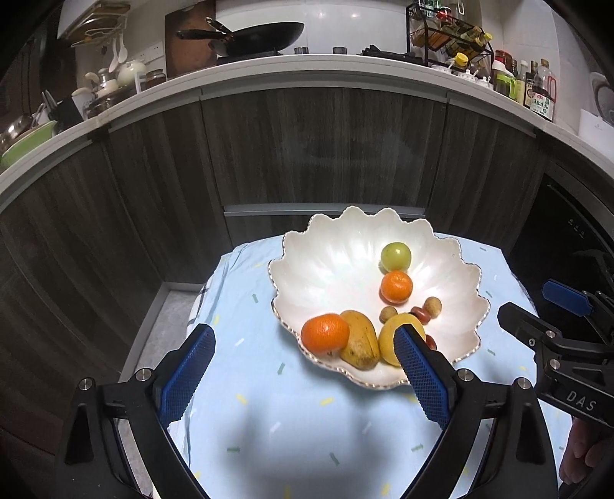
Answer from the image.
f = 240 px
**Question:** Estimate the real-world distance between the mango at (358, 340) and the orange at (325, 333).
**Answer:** approx. 4.5 cm

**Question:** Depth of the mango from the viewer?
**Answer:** approx. 23.2 cm

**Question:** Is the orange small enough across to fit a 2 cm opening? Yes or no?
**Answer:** no

